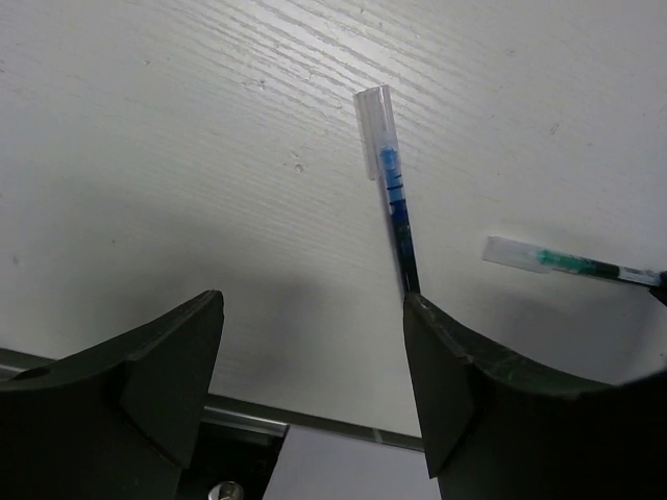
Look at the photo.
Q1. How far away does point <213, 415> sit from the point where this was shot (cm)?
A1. Around 22.9cm

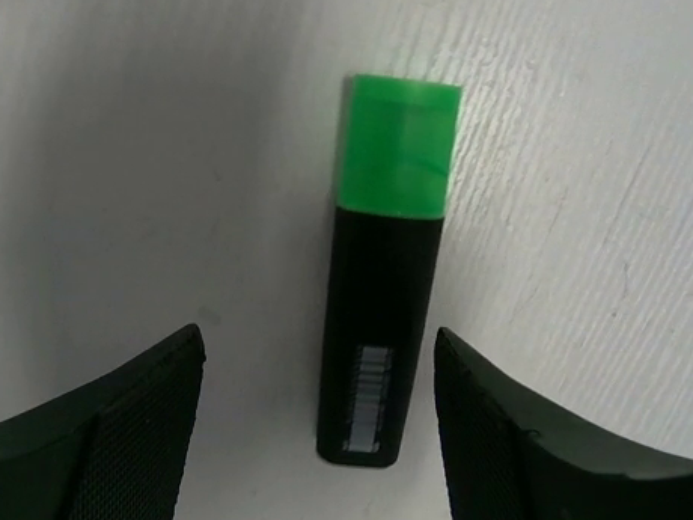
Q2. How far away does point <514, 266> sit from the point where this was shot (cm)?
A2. Around 16.3cm

